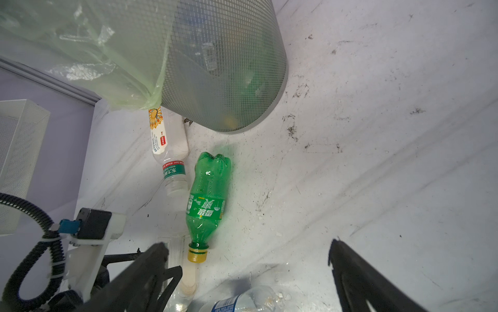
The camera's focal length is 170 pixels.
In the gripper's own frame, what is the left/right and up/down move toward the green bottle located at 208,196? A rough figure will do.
0.06 m left, then 0.09 m down.
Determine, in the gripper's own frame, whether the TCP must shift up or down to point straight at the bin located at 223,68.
Up.
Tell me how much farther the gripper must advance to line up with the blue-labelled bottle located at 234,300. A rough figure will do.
Approx. 0.06 m.
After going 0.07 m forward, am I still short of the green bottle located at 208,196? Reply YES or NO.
YES.
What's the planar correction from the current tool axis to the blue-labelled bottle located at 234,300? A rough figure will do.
0.02 m left, then 0.18 m down.
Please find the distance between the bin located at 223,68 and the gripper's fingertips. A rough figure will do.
Approx. 0.18 m.
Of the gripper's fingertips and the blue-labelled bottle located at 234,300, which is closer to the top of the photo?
The gripper's fingertips.
